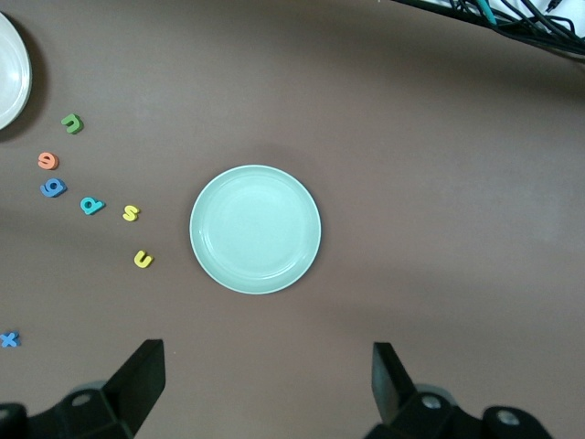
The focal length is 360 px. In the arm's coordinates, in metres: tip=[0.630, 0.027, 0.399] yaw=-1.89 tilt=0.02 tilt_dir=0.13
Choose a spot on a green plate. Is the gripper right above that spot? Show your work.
Green plate: pixel (254, 226)
Where the gripper would land: (288, 235)
Error right in the picture: about -0.052 m
Error up in the picture: about 0.014 m
Picture right, in the arm's axes = (cos(yaw), sin(yaw)) = (cos(-1.89), sin(-1.89)) = (-0.314, -0.949)
Picture up, in the arm's axes = (-sin(yaw), cos(yaw)) = (0.949, -0.314)
Move = error right * picture right + error up * picture up = -0.052 * (-0.314, -0.949) + 0.014 * (0.949, -0.314) = (0.030, 0.045) m
Goal = tip + move = (0.630, 0.027) + (0.030, 0.045) = (0.660, 0.072) m
Distance to move = sqrt(0.030^2 + 0.045^2) = 0.054 m
Lined up (within 0.02 m)? 0.054 >= 0.02, so no
